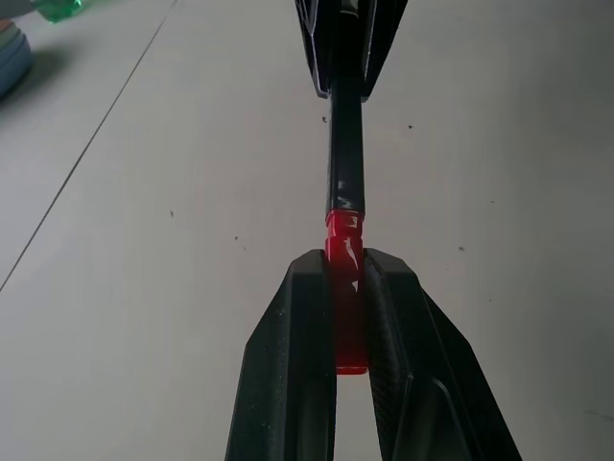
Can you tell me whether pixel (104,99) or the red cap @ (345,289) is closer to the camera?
The red cap @ (345,289) is closer.
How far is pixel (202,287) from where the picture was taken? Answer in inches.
Maybe 6.6 in.
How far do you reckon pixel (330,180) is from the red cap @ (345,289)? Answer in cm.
Approximately 3.1 cm.
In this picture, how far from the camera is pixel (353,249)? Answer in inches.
Estimated at 3.6 in.
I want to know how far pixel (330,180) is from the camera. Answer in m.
About 0.103 m from the camera.
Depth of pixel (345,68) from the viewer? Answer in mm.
It's 116 mm away.
